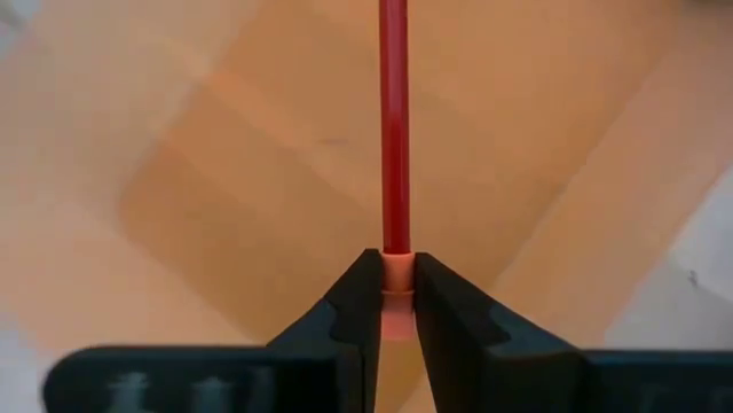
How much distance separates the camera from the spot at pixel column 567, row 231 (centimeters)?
Roughly 15.6 centimeters from the viewpoint.
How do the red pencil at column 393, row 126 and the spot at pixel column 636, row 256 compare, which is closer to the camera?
The red pencil at column 393, row 126 is closer to the camera.
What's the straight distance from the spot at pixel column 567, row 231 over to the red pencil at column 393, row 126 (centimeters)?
That's roughly 10.3 centimeters.
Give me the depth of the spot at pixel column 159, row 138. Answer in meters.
Its depth is about 0.175 meters.
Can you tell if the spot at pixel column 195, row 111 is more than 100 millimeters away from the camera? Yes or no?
Yes.
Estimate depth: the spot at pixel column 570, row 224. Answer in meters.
Close to 0.156 meters.
